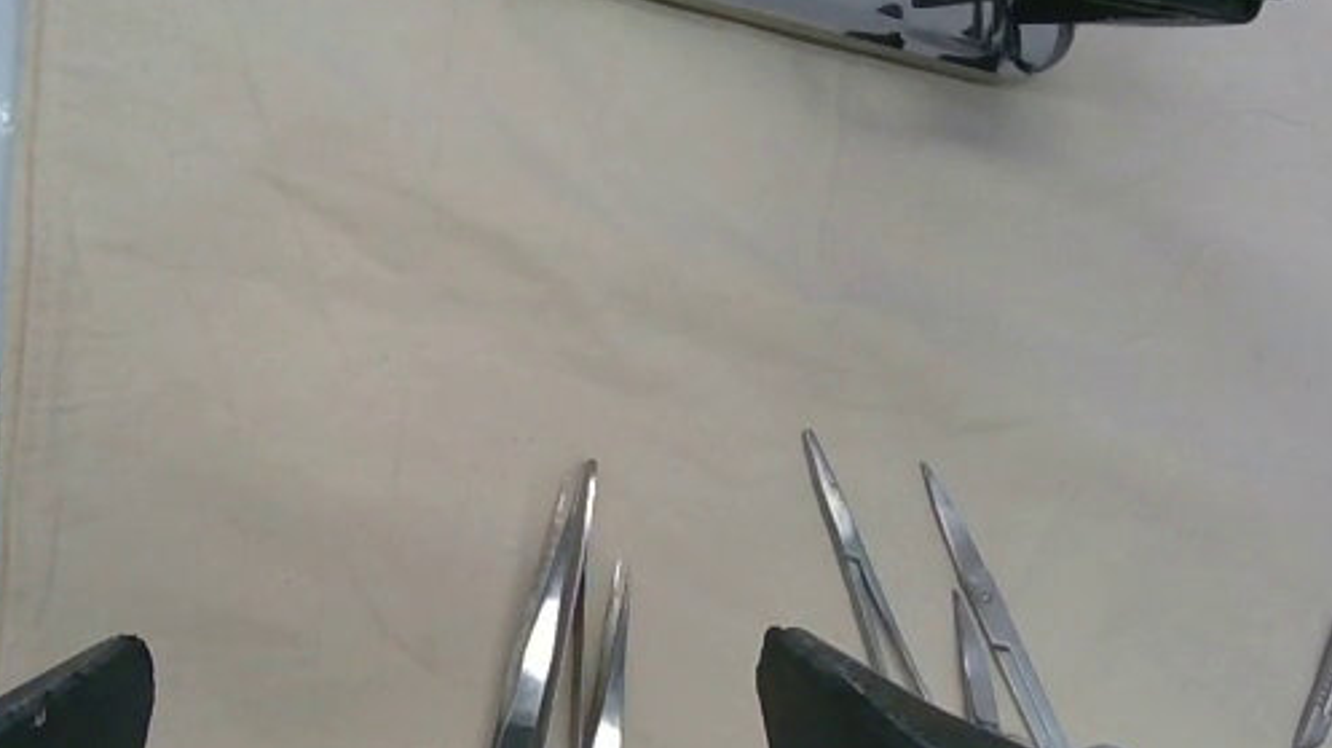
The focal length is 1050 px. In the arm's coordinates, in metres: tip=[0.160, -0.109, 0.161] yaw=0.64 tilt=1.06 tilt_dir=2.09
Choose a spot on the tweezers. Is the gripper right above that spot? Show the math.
Tweezers: at (540, 660)
Where the gripper would land: (362, 681)
Offset right in the image ≈ 0.050 m
Offset up in the image ≈ 0.005 m
Image right, in the arm's axes = (cos(yaw), sin(yaw)) = (cos(0.64), sin(0.64)) = (0.802, 0.597)
Image up, in the arm's axes = (-sin(yaw), cos(yaw)) = (-0.597, 0.802)
Move = offset right × image right + offset up × image up = 0.050 × (0.802, 0.597) + 0.005 × (-0.597, 0.802) = (0.037, 0.034) m
Target = tip + move = (0.160, -0.109) + (0.037, 0.034) = (0.197, -0.075) m
Distance to move = √(0.037² + 0.034²) = 0.050 m
Lined up (within 0.02 m)? 0.050 ≥ 0.02, so no
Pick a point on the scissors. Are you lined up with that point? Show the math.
Scissors: at (987, 607)
Where the gripper would land: (362, 681)
Offset right in the image ≈ 0.202 m
Offset up in the image ≈ 0.024 m
Image right, in the arm's axes = (cos(yaw), sin(yaw)) = (cos(0.64), sin(0.64)) = (0.802, 0.597)
Image up, in the arm's axes = (-sin(yaw), cos(yaw)) = (-0.597, 0.802)
Move = offset right × image right + offset up × image up = 0.202 × (0.802, 0.597) + 0.024 × (-0.597, 0.802) = (0.148, 0.140) m
Target = tip + move = (0.160, -0.109) + (0.148, 0.140) = (0.308, 0.031) m
Distance to move = √(0.148² + 0.140²) = 0.204 m
Lined up (within 0.02 m)? 0.204 ≥ 0.02, so no
